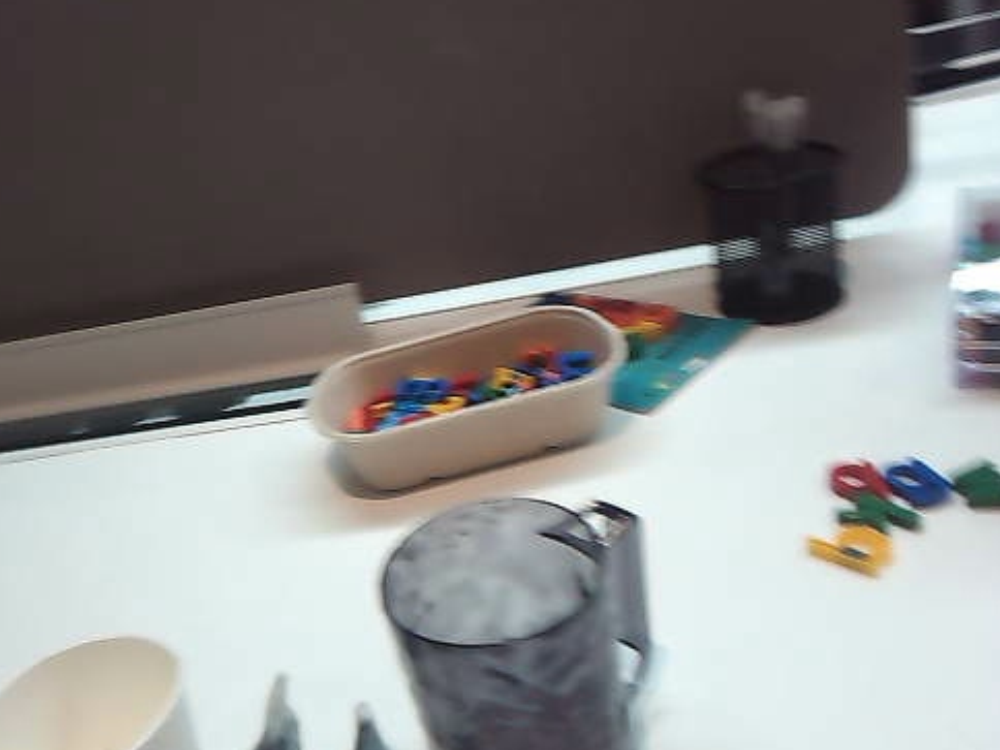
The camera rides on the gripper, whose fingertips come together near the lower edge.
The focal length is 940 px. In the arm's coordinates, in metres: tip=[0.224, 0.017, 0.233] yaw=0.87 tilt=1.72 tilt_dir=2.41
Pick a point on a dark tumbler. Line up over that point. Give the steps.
Dark tumbler: pixel (519, 680)
Spot straight below the gripper: below the picture
Error right in the picture ≈ 0.010 m
Error up in the picture ≈ 0.151 m
Picture right, in the arm's axes = (cos(yaw), sin(yaw)) = (cos(0.87), sin(0.87)) = (0.645, 0.764)
Picture up, in the arm's axes = (-sin(yaw), cos(yaw)) = (-0.764, 0.645)
Move = error right × picture right + error up × picture up = 0.010 × (0.645, 0.764) + 0.151 × (-0.764, 0.645) = (-0.109, 0.105) m
Goal = tip + move = (0.224, 0.017) + (-0.109, 0.105) = (0.115, 0.122) m
Length of the move = √((-0.109)² + 0.105²) = 0.151 m
Lined up to begin with (within 0.02 m)? 0.151 ≥ 0.02, so no
